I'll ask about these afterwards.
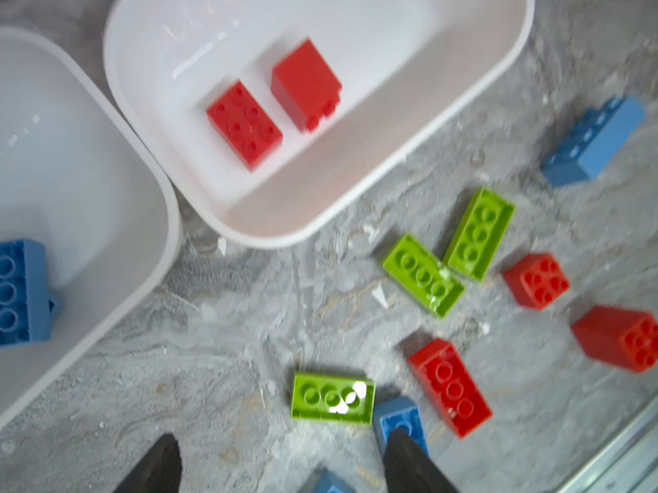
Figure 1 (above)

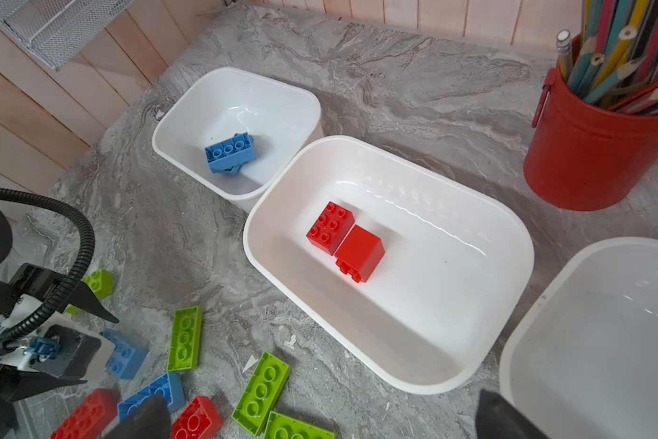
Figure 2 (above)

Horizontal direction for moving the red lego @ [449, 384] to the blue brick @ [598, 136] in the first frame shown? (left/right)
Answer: right
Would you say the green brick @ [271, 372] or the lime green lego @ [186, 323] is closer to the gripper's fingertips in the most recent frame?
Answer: the green brick
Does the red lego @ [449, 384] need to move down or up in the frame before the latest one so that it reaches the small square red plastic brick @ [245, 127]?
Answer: up
